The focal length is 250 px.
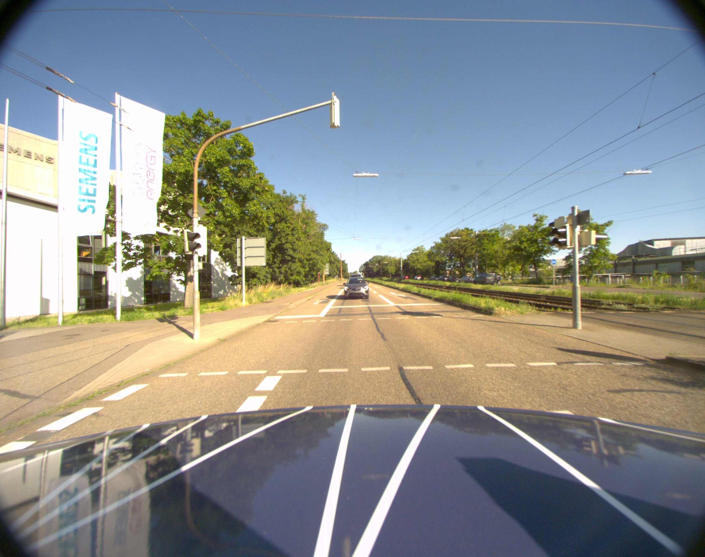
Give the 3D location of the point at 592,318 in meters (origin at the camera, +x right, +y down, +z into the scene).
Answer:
(8.26, 1.28, 8.57)

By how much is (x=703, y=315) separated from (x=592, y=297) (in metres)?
5.32

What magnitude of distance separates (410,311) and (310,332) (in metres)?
5.58

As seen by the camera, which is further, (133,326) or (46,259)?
(46,259)

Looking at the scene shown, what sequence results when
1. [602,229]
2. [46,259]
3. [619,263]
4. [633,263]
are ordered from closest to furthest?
[46,259]
[602,229]
[633,263]
[619,263]

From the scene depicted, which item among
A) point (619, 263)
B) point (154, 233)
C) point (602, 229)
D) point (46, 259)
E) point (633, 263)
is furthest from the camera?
point (619, 263)

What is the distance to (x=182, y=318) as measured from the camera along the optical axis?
35.6 feet

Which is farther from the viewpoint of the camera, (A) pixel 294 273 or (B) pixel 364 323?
(A) pixel 294 273

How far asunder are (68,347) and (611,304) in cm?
2071

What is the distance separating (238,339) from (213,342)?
65 cm

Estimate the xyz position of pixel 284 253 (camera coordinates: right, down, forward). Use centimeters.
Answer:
(-739, -293, 2649)

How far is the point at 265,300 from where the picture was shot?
697 inches

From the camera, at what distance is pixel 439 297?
15678 mm

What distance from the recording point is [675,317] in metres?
8.53

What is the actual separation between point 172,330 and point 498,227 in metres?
58.4

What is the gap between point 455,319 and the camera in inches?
362

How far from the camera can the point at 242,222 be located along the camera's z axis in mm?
17192

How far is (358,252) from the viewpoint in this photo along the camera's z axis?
68.7 meters

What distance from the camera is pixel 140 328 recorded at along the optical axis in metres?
8.98

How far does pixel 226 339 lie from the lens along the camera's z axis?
24.3 feet

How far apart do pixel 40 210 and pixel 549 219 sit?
53.1 metres

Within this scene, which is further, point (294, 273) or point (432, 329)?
point (294, 273)

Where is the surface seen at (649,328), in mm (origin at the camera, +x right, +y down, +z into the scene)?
(8202, 1324, 6875)
